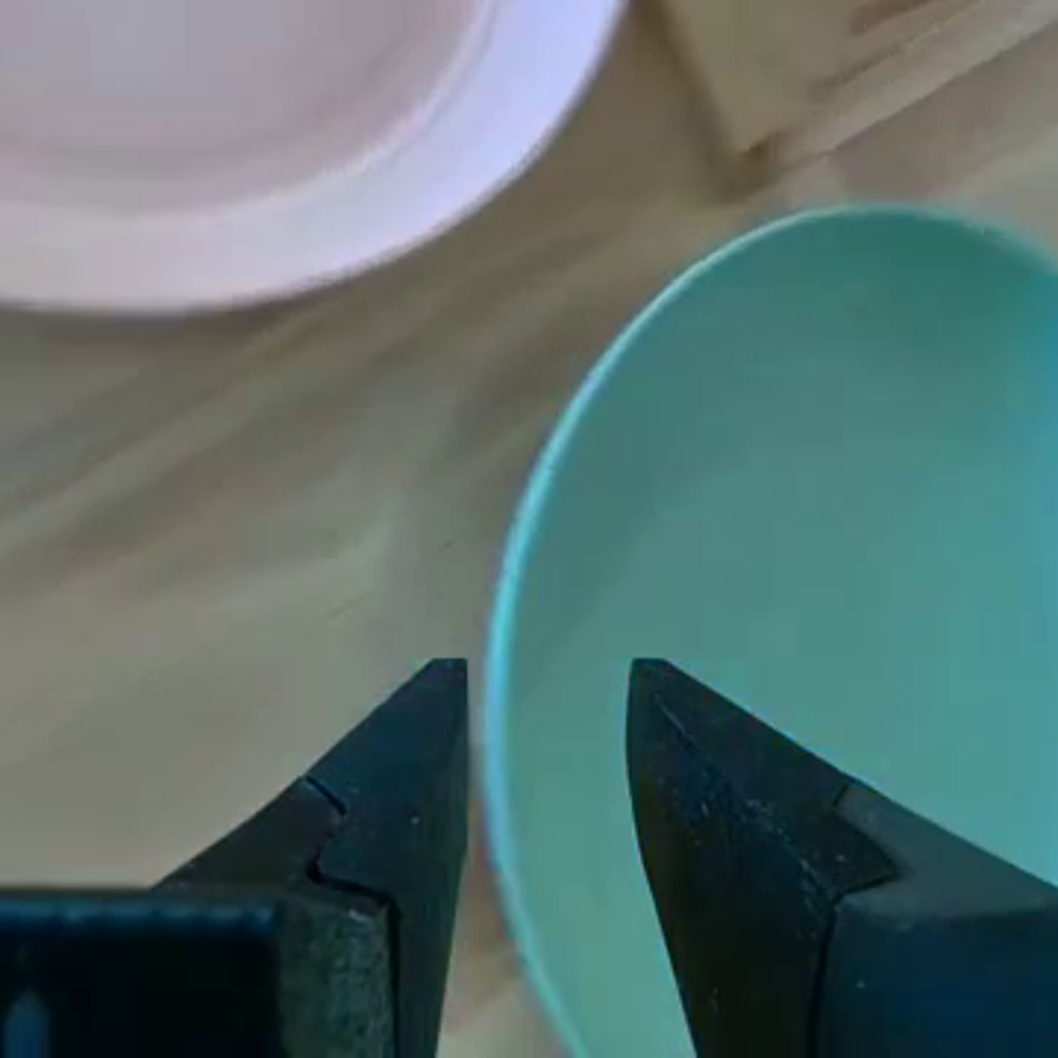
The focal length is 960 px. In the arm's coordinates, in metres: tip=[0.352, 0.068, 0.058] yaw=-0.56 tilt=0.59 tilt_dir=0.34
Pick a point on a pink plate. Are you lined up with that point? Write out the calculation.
Pink plate: at (110, 157)
Spot straight below the gripper: (380, 678)
Error right in the picture: about -0.050 m
Error up in the picture: about 0.089 m
Picture right, in the arm's axes = (cos(yaw), sin(yaw)) = (cos(-0.56), sin(-0.56)) = (0.847, -0.531)
Picture up, in the arm's axes = (-sin(yaw), cos(yaw)) = (0.531, 0.847)
Move = error right * picture right + error up * picture up = -0.050 * (0.847, -0.531) + 0.089 * (0.531, 0.847) = (0.005, 0.102) m
Target = tip + move = (0.352, 0.068) + (0.005, 0.102) = (0.357, 0.170) m
Distance to move = sqrt(0.005^2 + 0.102^2) = 0.102 m
Lined up (within 0.02 m)? 0.102 >= 0.02, so no
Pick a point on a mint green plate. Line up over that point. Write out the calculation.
Mint green plate: at (874, 509)
Spot straight below the gripper: (380, 678)
Error right in the picture: about 0.115 m
Error up in the picture: about 0.037 m
Picture right, in the arm's axes = (cos(yaw), sin(yaw)) = (cos(-0.56), sin(-0.56)) = (0.847, -0.531)
Picture up, in the arm's axes = (-sin(yaw), cos(yaw)) = (0.531, 0.847)
Move = error right * picture right + error up * picture up = 0.115 * (0.847, -0.531) + 0.037 * (0.531, 0.847) = (0.117, -0.030) m
Target = tip + move = (0.352, 0.068) + (0.117, -0.030) = (0.469, 0.038) m
Distance to move = sqrt(0.117^2 + (-0.030)^2) = 0.121 m
Lined up before moving (within 0.02 m)? 0.121 >= 0.02, so no
